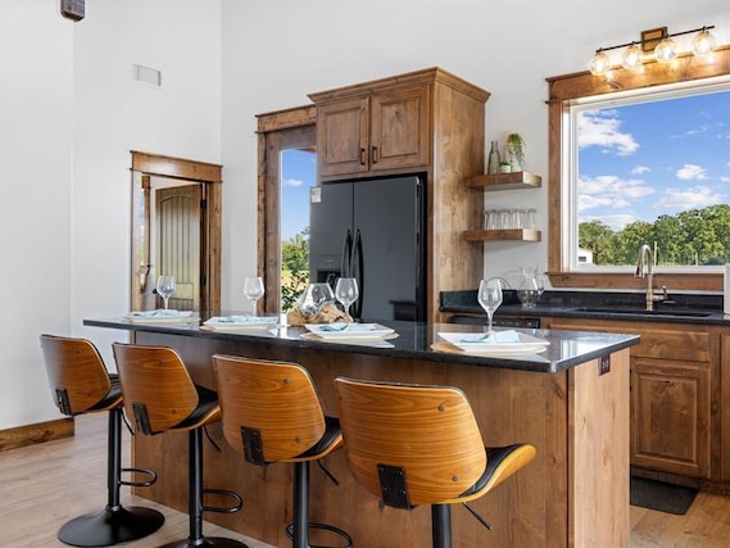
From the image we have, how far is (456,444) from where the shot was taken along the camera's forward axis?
157 cm

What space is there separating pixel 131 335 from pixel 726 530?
2.92 m

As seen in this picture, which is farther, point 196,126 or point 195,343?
point 196,126

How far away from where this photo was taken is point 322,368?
2.54 m

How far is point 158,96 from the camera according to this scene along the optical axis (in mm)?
5523

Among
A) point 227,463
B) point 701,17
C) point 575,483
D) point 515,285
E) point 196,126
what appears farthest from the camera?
point 196,126

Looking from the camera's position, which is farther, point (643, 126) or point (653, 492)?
point (643, 126)

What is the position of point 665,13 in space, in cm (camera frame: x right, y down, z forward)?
(179, -155, 376)

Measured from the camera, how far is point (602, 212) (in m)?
4.17

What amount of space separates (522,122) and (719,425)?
2259mm

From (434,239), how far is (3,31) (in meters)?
3.01

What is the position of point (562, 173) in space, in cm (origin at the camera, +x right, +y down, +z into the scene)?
(131, -66, 421)

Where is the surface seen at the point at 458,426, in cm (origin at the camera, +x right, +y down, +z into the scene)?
(23, 38, 157)

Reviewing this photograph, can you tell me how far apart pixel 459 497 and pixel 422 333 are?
2.96 ft

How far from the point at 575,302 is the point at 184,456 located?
8.38 ft

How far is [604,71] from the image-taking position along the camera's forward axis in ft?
12.9

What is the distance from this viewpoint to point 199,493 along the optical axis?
8.33 ft

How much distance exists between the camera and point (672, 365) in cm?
321

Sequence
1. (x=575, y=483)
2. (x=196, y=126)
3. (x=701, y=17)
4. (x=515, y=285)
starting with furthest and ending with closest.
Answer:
(x=196, y=126), (x=515, y=285), (x=701, y=17), (x=575, y=483)

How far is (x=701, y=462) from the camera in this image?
3140 mm

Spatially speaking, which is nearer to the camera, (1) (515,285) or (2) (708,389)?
(2) (708,389)

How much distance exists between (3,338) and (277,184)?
2.58 meters

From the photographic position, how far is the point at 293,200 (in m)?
5.73
